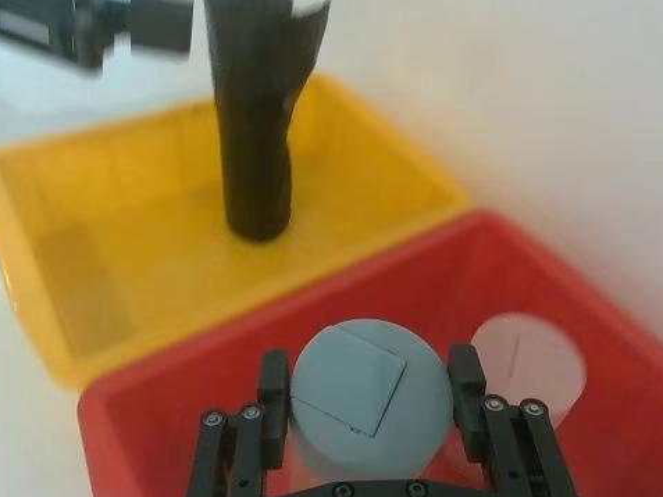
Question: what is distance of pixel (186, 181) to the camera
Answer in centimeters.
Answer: 40.0 cm

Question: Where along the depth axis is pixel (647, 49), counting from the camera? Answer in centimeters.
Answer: 24.5 cm

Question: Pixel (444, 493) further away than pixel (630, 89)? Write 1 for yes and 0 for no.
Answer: 0

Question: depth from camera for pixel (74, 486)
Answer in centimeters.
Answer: 24.1 cm

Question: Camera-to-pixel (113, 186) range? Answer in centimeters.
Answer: 37.4 cm

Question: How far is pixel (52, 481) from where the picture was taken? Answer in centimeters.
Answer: 24.2 cm

